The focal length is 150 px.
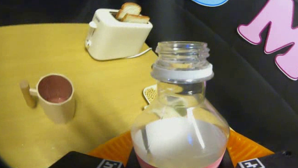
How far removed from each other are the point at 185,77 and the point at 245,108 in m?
0.643

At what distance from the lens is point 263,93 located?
1.608 feet

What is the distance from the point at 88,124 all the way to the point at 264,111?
66.4 cm

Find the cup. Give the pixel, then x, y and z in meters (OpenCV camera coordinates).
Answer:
(55, 96), at (-0.239, 0.044, 0.327)

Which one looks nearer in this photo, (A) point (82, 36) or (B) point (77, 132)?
(B) point (77, 132)

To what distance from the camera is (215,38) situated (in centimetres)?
56.0

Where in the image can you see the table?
(22, 45)

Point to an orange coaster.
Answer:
[247, 148]

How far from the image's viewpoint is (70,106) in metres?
0.281

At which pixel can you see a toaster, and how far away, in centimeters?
(116, 34), 46.1 centimeters

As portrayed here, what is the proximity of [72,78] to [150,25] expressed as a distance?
1.168ft

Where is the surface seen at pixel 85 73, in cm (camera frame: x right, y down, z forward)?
(-21.3, -3.4, 47.1)

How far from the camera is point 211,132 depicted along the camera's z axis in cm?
8.2

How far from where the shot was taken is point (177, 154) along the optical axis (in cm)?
8.0

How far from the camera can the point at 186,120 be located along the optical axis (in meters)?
0.083

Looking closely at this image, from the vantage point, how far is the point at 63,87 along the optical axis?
0.311 meters

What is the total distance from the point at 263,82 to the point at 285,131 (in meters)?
0.325

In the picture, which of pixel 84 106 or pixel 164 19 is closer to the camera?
pixel 84 106

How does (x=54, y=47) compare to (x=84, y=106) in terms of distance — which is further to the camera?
(x=54, y=47)

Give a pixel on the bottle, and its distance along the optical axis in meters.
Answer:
(179, 133), 0.082 meters

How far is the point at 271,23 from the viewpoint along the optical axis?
1.248 feet

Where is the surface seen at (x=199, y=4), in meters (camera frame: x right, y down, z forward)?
(0.209, -0.407, 0.551)
